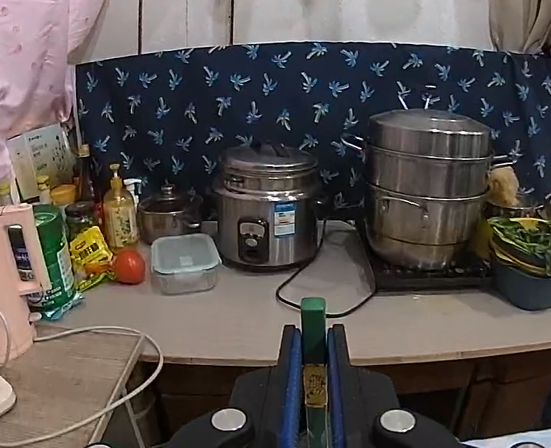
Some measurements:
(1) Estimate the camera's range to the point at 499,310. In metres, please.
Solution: Around 0.808 m.
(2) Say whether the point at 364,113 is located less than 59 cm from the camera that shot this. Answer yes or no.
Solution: No.
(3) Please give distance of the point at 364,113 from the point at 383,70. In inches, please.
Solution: Around 5.2 in.
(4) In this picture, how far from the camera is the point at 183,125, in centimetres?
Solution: Around 118.3 cm.
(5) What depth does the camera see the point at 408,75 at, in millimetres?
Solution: Around 1090 mm.
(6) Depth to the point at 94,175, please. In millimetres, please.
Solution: Around 1098 mm.
